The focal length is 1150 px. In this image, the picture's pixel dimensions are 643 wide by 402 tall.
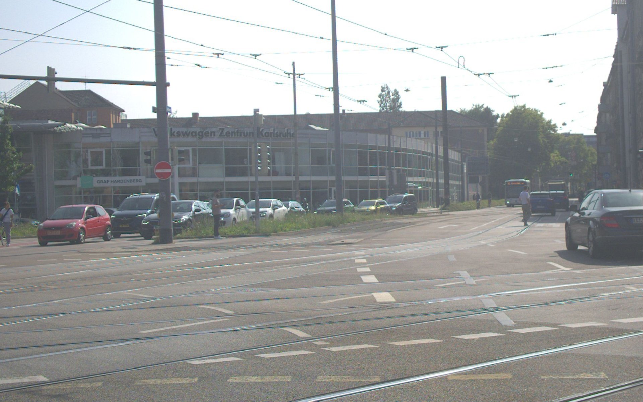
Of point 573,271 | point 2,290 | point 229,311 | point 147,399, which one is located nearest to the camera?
point 147,399

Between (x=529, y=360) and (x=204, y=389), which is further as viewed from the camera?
(x=529, y=360)

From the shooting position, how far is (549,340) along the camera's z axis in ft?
36.8

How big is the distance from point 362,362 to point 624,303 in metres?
6.12

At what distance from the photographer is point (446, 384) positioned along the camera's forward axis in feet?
29.3

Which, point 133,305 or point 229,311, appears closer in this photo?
point 229,311

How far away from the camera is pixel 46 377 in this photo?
9.61m

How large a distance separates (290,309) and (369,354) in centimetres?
458

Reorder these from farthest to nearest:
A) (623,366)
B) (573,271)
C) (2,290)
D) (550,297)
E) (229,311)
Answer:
(573,271)
(2,290)
(550,297)
(229,311)
(623,366)

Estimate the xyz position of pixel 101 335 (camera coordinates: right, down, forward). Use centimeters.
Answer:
(-236, 150, 1247)

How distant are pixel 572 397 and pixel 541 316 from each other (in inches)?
214

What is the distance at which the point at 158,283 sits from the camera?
20606mm

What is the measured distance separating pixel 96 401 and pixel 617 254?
16477mm

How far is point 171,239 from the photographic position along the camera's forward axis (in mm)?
38461

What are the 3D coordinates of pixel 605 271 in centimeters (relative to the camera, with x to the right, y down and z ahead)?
(513, 134, 2057)

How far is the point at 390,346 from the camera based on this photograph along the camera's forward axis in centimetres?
1106

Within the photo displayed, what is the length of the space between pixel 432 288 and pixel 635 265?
6.11 m

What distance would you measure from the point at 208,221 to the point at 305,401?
115 ft

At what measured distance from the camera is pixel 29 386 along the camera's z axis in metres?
9.25

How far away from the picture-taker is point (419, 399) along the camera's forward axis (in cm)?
814

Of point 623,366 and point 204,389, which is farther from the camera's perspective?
point 623,366

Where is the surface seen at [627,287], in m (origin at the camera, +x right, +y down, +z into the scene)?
(4.62, 1.36, 17.24)

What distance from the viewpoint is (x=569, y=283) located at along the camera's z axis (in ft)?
60.5
